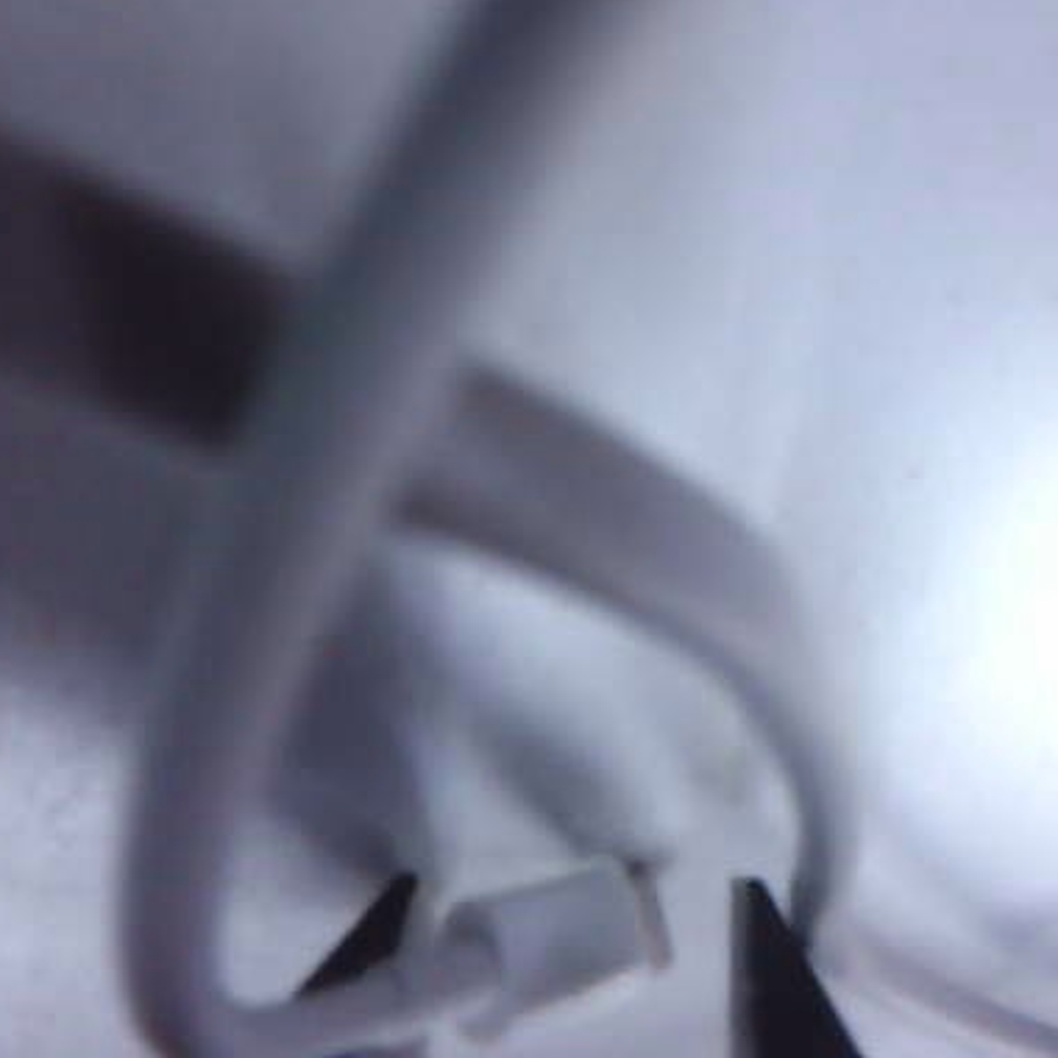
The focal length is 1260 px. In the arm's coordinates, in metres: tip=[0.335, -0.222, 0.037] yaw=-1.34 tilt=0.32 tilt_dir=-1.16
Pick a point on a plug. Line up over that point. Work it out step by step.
Plug: pixel (555, 936)
Going straight down, the gripper lands at: (552, 801)
Error right in the image ≈ -0.001 m
Error up in the image ≈ -0.010 m
Image right, in the arm's axes = (cos(yaw), sin(yaw)) = (cos(-1.34), sin(-1.34)) = (0.229, -0.973)
Image up, in the arm's axes = (-sin(yaw), cos(yaw)) = (0.973, 0.229)
Move = error right × image right + error up × image up = -0.001 × (0.229, -0.973) + (-0.010) × (0.973, 0.229) = (-0.010, -0.001) m
Goal = tip + move = (0.335, -0.222) + (-0.010, -0.001) = (0.325, -0.223) m
Length of the move = √((-0.010)² + (-0.001)²) = 0.010 m
Lined up before the move (within 0.02 m)? 0.010 < 0.02, so yes
